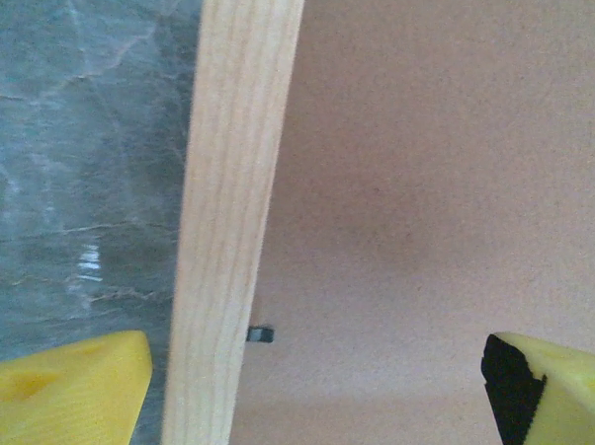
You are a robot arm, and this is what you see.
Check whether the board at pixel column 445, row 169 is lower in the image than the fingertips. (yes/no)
no
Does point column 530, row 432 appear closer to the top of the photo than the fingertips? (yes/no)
no
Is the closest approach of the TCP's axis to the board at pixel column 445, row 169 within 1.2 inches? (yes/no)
no
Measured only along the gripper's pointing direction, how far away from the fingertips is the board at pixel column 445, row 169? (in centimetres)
around 4.5 centimetres
